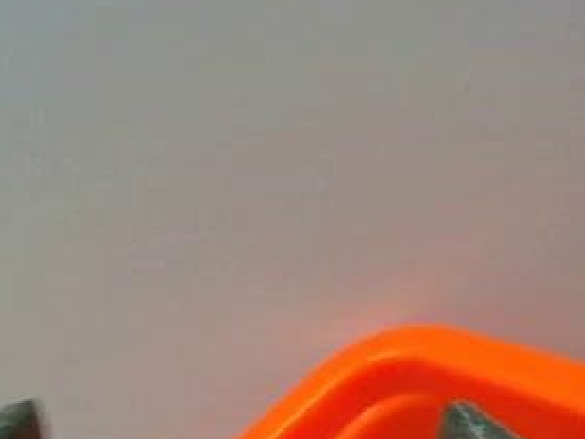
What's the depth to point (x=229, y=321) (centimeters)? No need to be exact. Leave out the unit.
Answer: 34
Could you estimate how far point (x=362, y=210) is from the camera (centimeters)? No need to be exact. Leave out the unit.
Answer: 32
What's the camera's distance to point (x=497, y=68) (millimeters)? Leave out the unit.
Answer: 292
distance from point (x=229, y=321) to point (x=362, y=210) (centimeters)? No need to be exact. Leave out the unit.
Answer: 7
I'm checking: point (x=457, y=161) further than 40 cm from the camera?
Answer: no
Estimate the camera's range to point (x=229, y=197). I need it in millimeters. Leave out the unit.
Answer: 319
